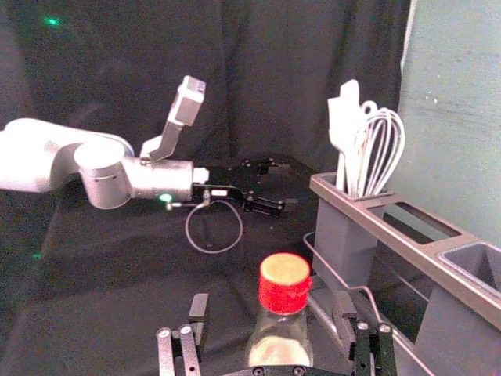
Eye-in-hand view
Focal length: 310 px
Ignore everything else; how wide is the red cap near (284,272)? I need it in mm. 30 mm
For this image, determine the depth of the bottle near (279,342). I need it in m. 0.186 m
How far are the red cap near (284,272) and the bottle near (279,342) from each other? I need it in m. 0.045 m
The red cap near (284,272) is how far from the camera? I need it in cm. 18.0 cm
